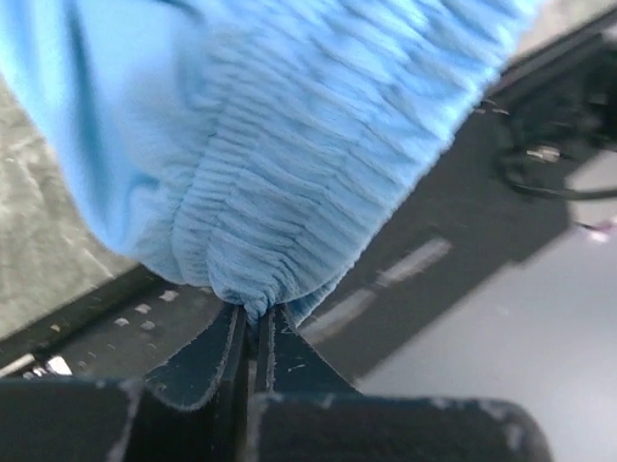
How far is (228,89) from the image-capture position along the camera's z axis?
0.440 feet

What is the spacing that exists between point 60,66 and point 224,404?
0.423 feet

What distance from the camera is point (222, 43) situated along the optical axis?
134 millimetres

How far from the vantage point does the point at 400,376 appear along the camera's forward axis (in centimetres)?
31.4

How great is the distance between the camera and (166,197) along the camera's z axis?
0.139 meters

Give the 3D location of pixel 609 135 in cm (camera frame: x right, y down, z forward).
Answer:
(21.1, -6.7, 34.8)

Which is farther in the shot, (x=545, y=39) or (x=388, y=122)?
(x=545, y=39)

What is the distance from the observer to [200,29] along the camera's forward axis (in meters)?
0.137

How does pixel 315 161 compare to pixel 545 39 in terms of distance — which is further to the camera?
pixel 545 39

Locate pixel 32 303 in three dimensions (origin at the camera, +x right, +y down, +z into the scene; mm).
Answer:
(-120, 31, 197)

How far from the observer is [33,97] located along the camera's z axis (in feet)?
0.503

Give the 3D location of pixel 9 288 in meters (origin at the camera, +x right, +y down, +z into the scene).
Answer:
(-0.126, 0.024, 0.192)

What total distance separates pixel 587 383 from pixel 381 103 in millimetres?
417

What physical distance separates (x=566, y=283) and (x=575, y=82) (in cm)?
15.4

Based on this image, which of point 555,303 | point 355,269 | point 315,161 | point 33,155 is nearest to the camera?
point 315,161

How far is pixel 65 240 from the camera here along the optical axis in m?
0.199

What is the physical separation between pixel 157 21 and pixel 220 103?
0.110 ft

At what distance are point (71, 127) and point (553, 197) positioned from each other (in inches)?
12.73

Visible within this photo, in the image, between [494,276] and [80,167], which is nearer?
[80,167]

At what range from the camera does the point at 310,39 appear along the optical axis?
133 mm

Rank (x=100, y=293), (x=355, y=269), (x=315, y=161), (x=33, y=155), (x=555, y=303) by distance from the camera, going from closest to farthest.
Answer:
(x=315, y=161) → (x=33, y=155) → (x=100, y=293) → (x=355, y=269) → (x=555, y=303)

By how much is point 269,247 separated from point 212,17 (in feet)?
0.222

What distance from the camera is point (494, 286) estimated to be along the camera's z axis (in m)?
0.343
